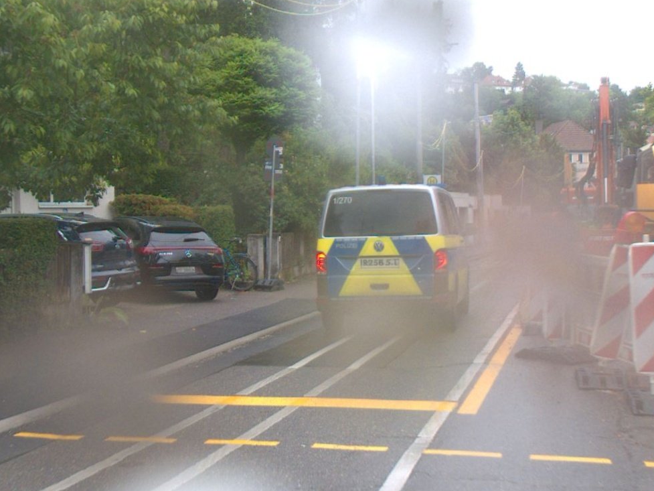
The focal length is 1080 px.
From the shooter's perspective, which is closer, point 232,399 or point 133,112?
point 232,399

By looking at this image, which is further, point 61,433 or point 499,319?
point 499,319

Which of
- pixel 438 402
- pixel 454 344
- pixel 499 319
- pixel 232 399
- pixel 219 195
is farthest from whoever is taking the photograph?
pixel 219 195

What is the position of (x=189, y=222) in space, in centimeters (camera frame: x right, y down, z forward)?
(-247, -40, 1945)

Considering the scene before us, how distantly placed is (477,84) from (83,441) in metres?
66.7

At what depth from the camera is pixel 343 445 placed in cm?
750

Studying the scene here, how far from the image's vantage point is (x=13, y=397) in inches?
369

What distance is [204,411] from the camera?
29.2 ft

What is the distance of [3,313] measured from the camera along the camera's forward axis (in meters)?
12.8

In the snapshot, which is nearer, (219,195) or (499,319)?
(499,319)

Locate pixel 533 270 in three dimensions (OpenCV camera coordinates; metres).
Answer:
(2.27, 0.27, 11.96)

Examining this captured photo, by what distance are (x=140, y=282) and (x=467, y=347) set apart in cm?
691

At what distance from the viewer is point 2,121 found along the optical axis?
36.1 feet

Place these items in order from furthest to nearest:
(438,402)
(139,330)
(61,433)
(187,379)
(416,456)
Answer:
1. (139,330)
2. (187,379)
3. (438,402)
4. (61,433)
5. (416,456)

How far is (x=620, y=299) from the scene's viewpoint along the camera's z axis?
10013 mm

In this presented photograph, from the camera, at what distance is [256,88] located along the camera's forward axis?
25874mm

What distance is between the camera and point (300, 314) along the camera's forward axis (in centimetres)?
1730

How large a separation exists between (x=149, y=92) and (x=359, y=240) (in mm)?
3204

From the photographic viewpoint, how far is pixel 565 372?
1091 cm

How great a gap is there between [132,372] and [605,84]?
12.6 meters

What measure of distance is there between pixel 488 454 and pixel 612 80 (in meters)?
14.7

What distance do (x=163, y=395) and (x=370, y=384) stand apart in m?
1.92

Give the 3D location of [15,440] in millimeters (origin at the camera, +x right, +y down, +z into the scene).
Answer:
(-2216, 1320, 7680)
